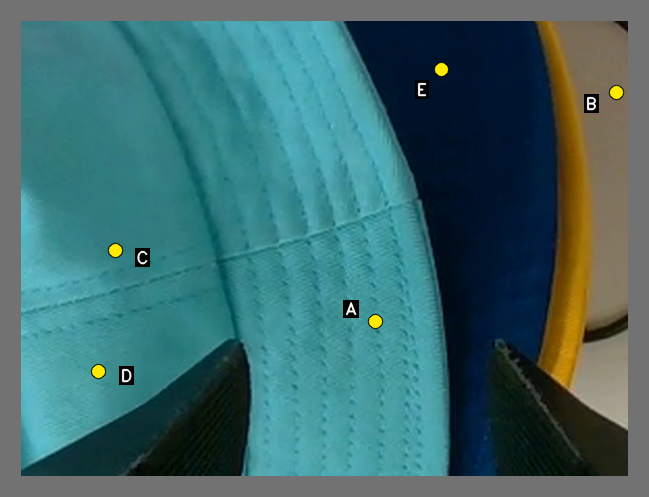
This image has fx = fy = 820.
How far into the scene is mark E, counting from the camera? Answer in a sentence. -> The estimated depth of mark E from the camera is 201 millimetres.
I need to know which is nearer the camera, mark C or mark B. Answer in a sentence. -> Measured from the camera, the closer of mark C and mark B is mark C.
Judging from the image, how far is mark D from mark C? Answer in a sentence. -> Going straight from mark D to mark C covers 27 millimetres.
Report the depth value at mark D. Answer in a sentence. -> The depth of mark D is 184 millimetres.
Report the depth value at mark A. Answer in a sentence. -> The camera sees mark A at a depth of 191 millimetres.
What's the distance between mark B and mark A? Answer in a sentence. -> A straight line from mark B to mark A would be 166 millimetres long.
